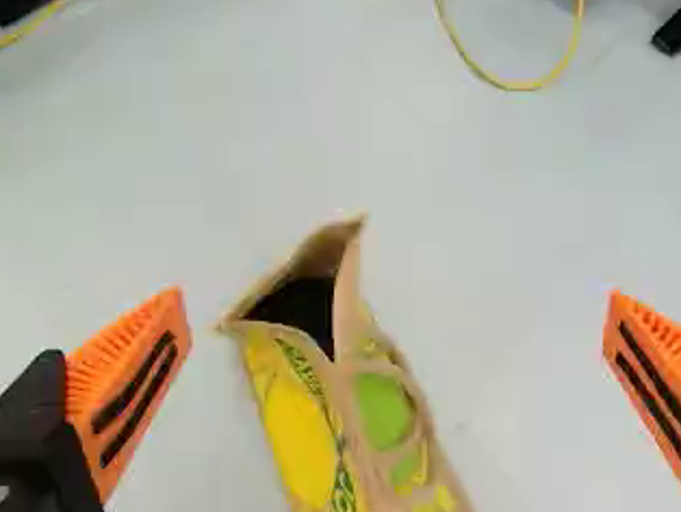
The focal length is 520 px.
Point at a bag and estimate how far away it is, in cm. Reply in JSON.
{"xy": [380, 504], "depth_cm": 49.1}
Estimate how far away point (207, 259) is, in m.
0.888
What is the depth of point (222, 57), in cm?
107.6
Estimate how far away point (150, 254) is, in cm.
89.0
